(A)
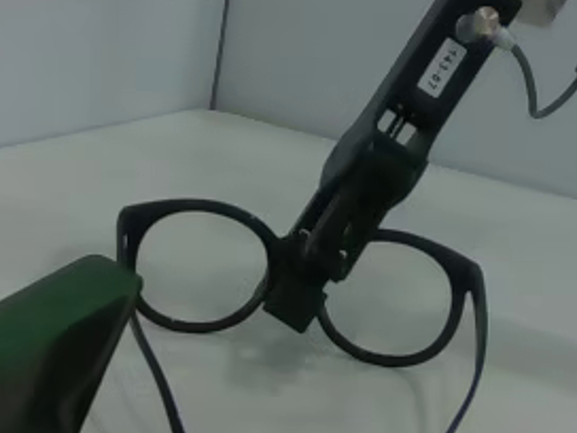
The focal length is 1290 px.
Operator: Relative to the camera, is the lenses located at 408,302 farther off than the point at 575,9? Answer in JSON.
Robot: {"answer": false}
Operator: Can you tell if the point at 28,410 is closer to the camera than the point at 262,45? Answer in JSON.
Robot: {"answer": true}
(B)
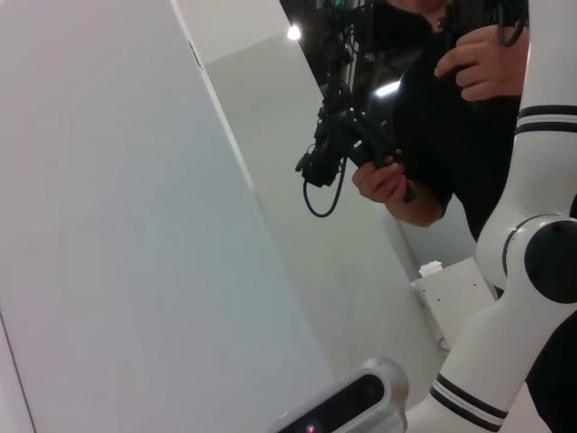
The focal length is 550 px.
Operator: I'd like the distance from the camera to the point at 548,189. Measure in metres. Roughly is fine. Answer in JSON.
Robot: {"answer_m": 0.39}
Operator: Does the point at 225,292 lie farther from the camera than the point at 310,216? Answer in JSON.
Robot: {"answer": false}
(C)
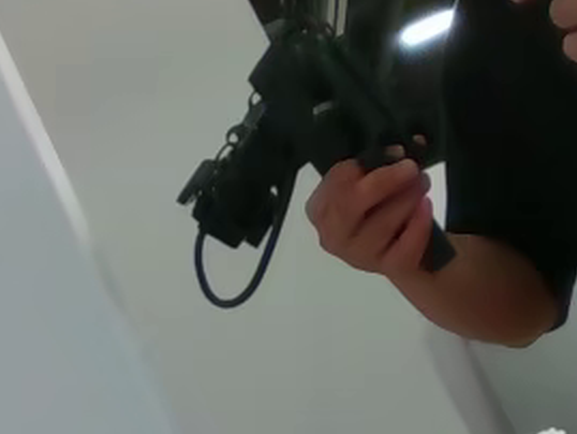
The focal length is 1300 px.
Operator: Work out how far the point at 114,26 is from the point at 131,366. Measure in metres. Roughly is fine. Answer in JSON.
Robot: {"answer_m": 1.47}
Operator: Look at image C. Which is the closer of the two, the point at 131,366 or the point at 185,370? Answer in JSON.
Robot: {"answer": "point at 131,366"}
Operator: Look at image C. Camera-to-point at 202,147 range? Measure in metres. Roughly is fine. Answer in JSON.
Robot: {"answer_m": 2.08}
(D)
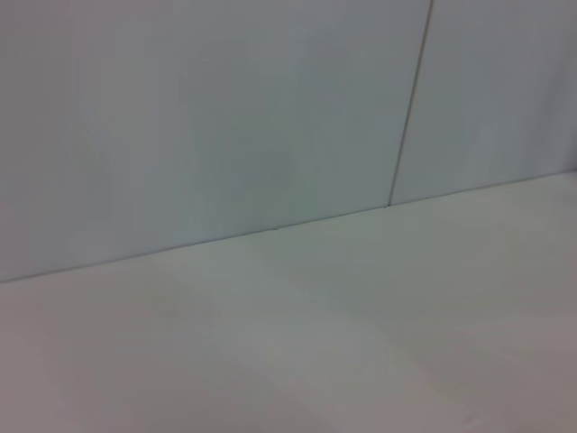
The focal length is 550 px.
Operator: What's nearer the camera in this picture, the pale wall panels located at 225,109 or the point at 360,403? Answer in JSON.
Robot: {"answer": "point at 360,403"}
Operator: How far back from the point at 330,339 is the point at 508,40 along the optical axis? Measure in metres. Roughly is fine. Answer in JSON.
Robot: {"answer_m": 0.20}
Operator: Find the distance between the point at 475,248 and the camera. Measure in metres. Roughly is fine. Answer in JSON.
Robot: {"answer_m": 0.48}
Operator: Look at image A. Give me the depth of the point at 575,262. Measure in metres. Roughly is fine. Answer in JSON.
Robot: {"answer_m": 0.72}
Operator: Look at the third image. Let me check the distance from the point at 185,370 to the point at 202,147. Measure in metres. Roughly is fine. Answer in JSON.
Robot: {"answer_m": 0.38}
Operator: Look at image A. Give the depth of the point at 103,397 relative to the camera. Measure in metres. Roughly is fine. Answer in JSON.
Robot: {"answer_m": 0.45}
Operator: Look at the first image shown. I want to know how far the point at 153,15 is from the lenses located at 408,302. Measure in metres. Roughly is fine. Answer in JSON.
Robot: {"answer_m": 0.34}
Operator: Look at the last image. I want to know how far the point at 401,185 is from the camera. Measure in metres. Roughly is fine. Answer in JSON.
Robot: {"answer_m": 0.53}
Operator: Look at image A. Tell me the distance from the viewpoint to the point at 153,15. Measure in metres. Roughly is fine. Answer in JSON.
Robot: {"answer_m": 0.86}
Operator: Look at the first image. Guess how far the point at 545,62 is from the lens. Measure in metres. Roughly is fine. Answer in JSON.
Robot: {"answer_m": 0.86}
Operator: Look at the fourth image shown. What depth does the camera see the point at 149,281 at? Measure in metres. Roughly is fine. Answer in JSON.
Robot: {"answer_m": 0.37}
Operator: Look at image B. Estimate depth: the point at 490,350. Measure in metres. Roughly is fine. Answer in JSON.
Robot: {"answer_m": 0.39}
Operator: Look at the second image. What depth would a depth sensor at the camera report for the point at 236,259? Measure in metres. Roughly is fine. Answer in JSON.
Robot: {"answer_m": 0.76}
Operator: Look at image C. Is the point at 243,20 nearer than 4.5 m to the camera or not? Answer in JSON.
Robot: {"answer": true}
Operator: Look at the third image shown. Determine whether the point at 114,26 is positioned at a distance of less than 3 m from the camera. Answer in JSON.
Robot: {"answer": true}
